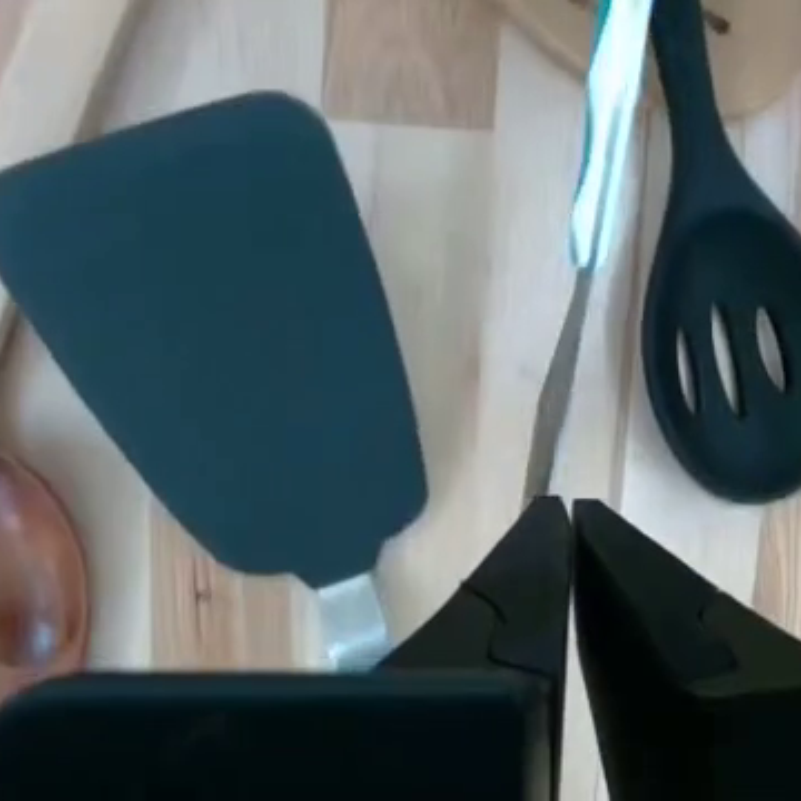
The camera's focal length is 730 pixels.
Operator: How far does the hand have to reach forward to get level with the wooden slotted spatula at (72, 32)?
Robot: 10.8 cm
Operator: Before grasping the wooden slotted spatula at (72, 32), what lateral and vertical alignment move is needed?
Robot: left 12.0 cm, then up 8.0 cm
